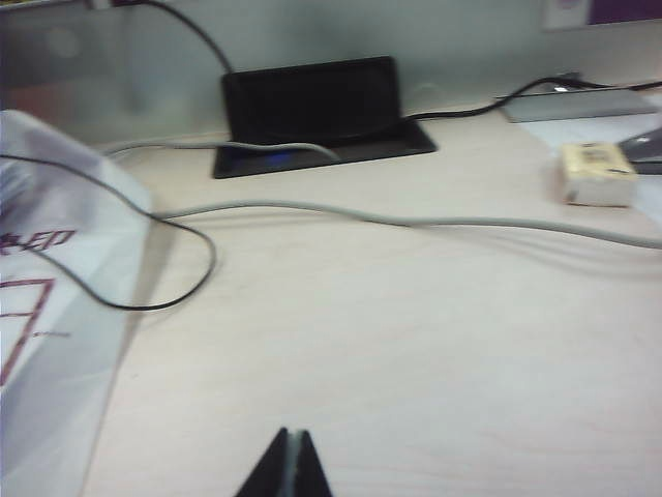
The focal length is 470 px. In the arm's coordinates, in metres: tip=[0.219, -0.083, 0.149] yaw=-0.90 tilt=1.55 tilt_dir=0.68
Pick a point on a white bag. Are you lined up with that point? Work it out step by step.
White bag: at (41, 312)
Going straight down, the gripper lands: below the picture
Error right in the picture: about -0.204 m
Error up in the picture: about 0.187 m
Picture right, in the arm's axes = (cos(yaw), sin(yaw)) = (cos(-0.90), sin(-0.90)) = (0.622, -0.783)
Picture up, in the arm's axes = (-sin(yaw), cos(yaw)) = (0.783, 0.622)
Move = error right * picture right + error up * picture up = -0.204 * (0.622, -0.783) + 0.187 * (0.783, 0.622) = (0.020, 0.276) m
Goal = tip + move = (0.219, -0.083) + (0.020, 0.276) = (0.239, 0.193) m
Length of the move = sqrt(0.020^2 + 0.276^2) = 0.277 m
Lined up (within 0.02 m)? 0.277 >= 0.02, so no
